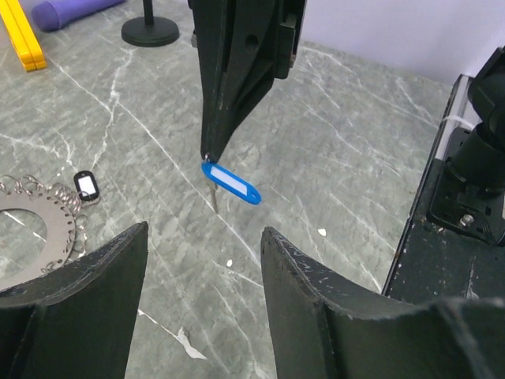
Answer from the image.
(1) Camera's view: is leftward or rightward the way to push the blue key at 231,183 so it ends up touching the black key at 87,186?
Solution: leftward
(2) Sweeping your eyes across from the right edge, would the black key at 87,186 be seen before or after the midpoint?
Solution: after
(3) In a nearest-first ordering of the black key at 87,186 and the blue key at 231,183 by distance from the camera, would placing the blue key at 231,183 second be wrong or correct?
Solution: wrong
